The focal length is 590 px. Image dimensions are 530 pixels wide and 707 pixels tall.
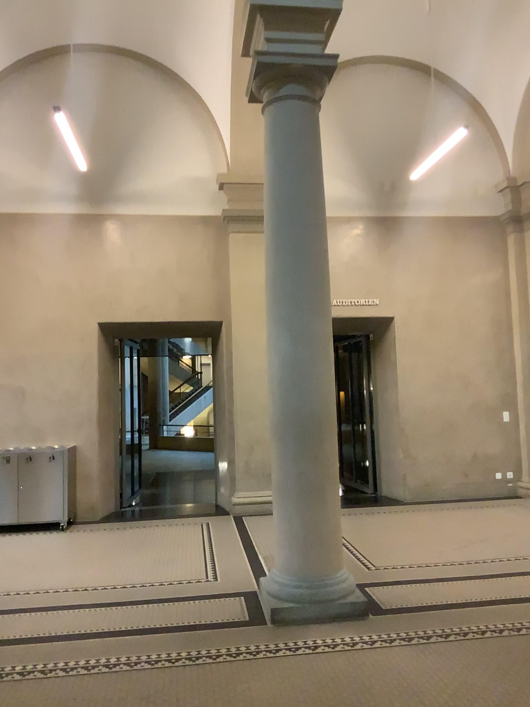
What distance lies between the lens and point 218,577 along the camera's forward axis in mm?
4992

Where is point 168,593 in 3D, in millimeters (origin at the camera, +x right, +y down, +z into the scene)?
(-750, 1948, 4605)

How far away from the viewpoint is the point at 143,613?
167 inches

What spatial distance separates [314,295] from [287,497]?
1.54 m

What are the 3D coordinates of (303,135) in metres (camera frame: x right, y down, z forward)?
(0.32, -1.66, 4.64)

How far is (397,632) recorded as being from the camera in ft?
12.5

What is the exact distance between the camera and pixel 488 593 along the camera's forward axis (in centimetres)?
445

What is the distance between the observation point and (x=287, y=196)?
4566mm

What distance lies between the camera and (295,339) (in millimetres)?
4453

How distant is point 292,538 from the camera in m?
4.36

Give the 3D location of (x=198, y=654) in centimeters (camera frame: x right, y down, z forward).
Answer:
(-40, 190, 361)

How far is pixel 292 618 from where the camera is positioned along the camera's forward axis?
409 cm

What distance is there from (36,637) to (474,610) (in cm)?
300

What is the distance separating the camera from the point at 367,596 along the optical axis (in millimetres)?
4484
